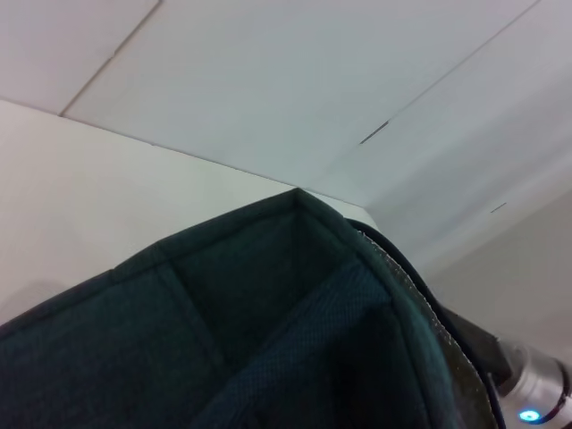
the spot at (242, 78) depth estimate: 49.1 cm
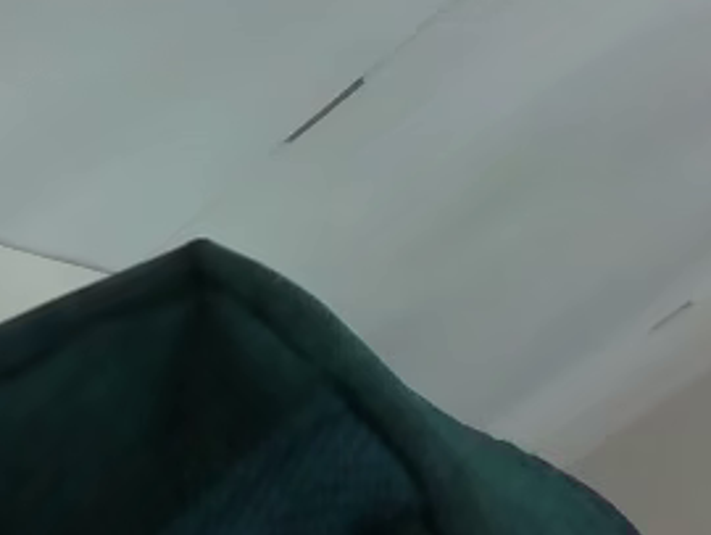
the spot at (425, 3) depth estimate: 67.7 cm
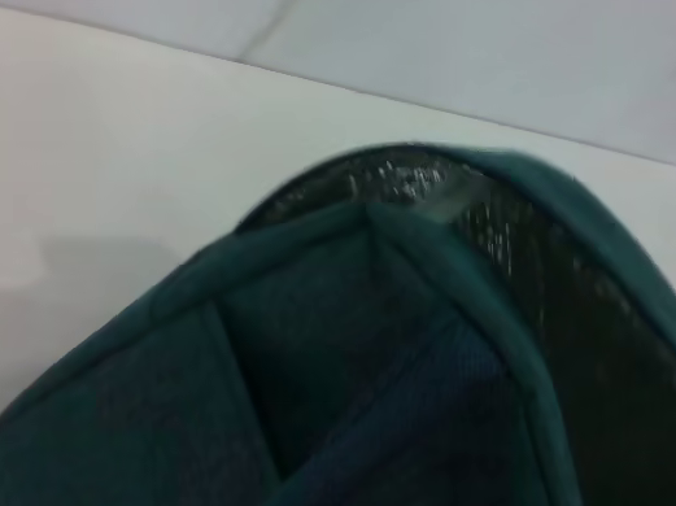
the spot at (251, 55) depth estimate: 46.8 cm
